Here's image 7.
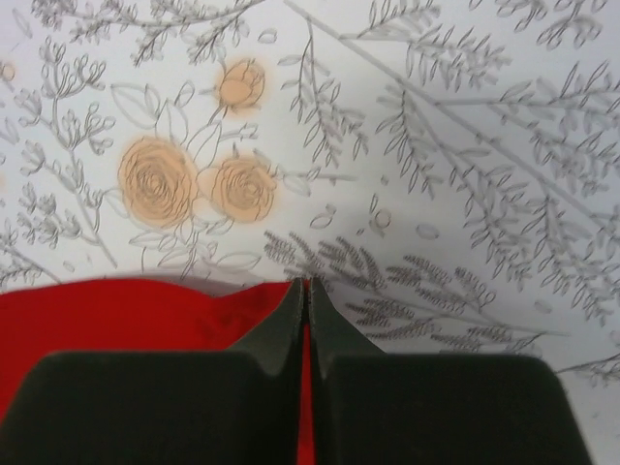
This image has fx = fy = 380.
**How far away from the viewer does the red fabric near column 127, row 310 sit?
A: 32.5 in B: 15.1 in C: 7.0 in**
C

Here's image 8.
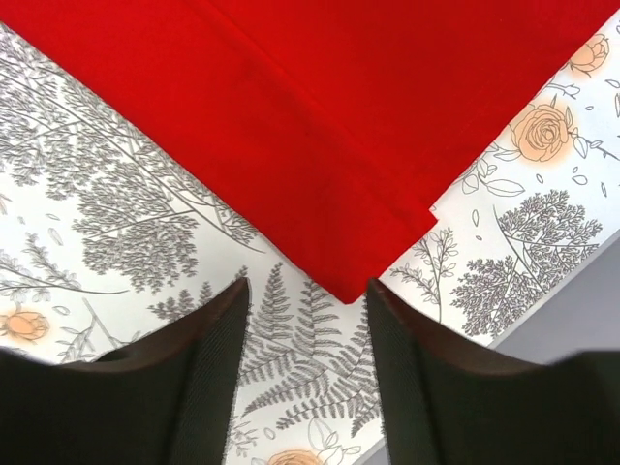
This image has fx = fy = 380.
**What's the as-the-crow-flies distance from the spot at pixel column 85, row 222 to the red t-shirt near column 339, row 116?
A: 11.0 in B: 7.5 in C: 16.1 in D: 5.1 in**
D

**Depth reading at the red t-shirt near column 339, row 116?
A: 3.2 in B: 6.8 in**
B

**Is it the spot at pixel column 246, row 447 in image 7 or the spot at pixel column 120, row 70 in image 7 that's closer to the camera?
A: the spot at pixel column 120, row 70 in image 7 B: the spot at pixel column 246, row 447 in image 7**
B

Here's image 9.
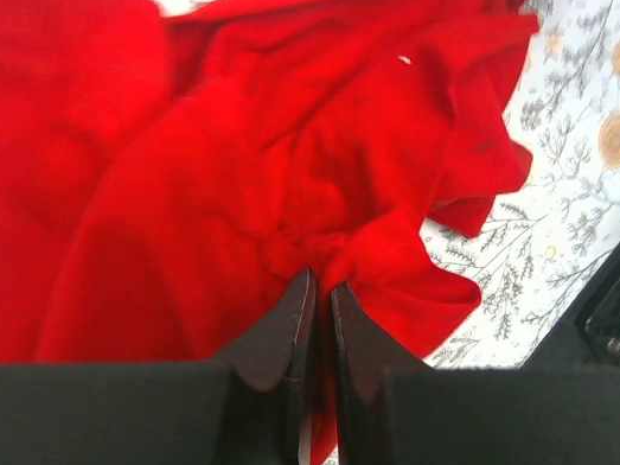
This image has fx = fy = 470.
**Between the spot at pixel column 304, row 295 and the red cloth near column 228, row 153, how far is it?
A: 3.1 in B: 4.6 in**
A

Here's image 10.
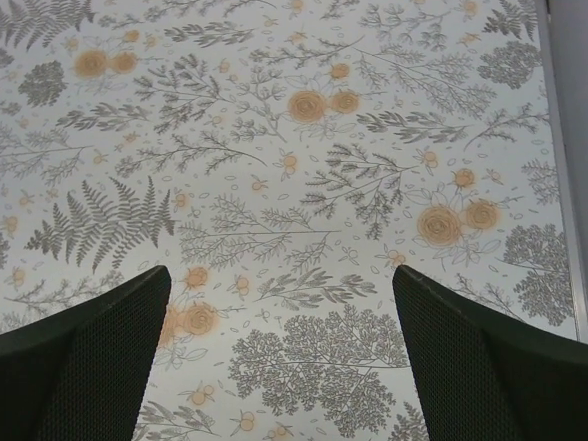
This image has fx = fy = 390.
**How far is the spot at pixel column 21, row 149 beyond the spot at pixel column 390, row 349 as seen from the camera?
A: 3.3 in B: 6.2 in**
A

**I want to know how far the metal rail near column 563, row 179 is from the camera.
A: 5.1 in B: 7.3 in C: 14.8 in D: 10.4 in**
C

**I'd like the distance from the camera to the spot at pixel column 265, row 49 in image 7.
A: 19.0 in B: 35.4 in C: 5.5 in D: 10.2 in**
C

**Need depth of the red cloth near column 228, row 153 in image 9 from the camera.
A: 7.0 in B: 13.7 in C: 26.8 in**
A

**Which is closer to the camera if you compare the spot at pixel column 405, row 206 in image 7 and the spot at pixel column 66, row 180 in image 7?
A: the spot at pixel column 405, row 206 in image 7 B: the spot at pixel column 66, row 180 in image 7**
A

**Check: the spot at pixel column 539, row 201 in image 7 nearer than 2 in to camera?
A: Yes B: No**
B

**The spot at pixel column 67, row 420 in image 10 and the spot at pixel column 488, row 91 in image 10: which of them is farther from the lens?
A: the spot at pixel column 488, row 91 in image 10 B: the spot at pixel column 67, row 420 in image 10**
A

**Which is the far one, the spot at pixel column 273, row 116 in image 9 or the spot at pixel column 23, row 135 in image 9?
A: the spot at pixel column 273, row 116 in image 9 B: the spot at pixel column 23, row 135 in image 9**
A

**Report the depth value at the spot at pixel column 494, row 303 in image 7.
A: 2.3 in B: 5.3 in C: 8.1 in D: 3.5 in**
B

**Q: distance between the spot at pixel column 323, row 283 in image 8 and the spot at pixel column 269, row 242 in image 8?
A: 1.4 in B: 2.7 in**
A

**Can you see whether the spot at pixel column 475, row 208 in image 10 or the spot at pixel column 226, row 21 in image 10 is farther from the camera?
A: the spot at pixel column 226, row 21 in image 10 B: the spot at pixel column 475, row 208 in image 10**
A

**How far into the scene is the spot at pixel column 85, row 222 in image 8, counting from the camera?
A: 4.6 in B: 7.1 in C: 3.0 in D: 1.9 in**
B

